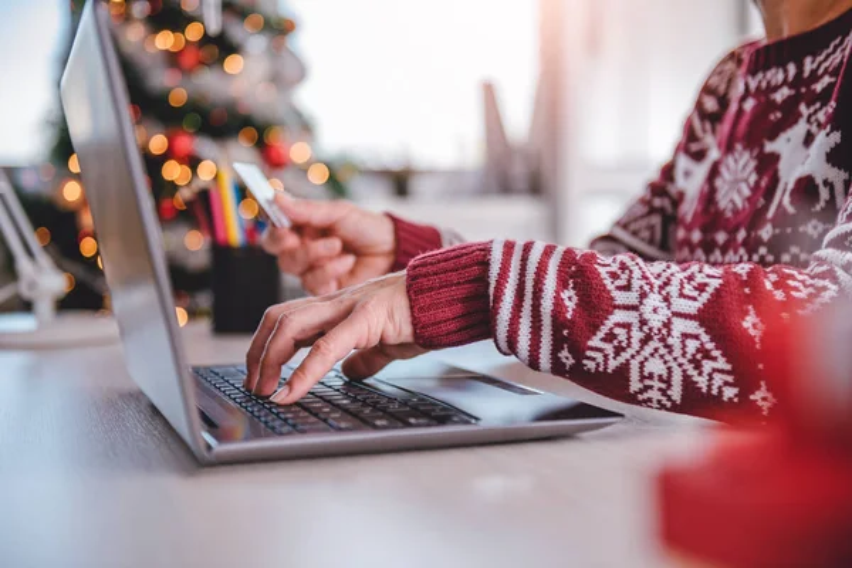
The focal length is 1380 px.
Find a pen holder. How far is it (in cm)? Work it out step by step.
Pixel: (243, 288)
Opposite edges: (233, 332), (252, 247)
Span in the image = √((252 - 233)² + (332 - 247)²) = 87 px
Physical span ≈ 9.8 cm
Depth = focal length · physical span / span in the image = 1380 · 9.8 / 87 = 155.4 cm
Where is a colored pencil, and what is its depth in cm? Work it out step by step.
Pixel: (229, 209)
Opposite edges: (220, 168), (236, 247)
Span in the image = √((236 - 220)² + (247 - 168)²) = 81 px
Physical span ≈ 9.2 cm
Depth = focal length · physical span / span in the image = 1380 · 9.2 / 81 = 156.7 cm
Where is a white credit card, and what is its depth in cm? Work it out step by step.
Pixel: (261, 192)
Opposite edges: (242, 162), (286, 227)
Span in the image = √((286 - 242)² + (227 - 162)²) = 78 px
Physical span ≈ 7.7 cm
Depth = focal length · physical span / span in the image = 1380 · 7.7 / 78 = 136.2 cm
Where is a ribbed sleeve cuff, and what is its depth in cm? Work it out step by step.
Pixel: (450, 296)
Opposite edges: (440, 348), (460, 244)
Span in the image = √((460 - 440)² + (348 - 244)²) = 106 px
Physical span ≈ 8.1 cm
Depth = focal length · physical span / span in the image = 1380 · 8.1 / 106 = 105.5 cm
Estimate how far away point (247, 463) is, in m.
0.926
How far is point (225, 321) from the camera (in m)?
1.563
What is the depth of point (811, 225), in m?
1.265
